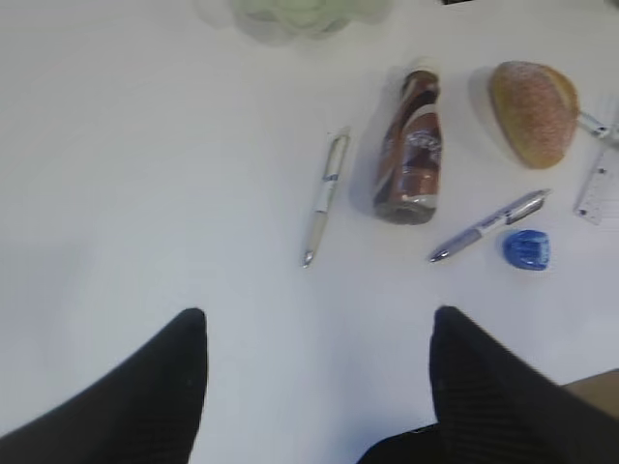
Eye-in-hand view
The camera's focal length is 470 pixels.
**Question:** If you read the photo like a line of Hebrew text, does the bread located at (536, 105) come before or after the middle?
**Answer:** before

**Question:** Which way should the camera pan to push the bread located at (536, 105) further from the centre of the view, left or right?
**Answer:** left

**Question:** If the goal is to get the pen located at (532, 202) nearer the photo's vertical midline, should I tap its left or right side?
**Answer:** right

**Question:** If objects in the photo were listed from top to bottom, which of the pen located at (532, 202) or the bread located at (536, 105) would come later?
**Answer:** the pen

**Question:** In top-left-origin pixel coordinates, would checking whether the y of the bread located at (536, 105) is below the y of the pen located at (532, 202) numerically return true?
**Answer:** yes

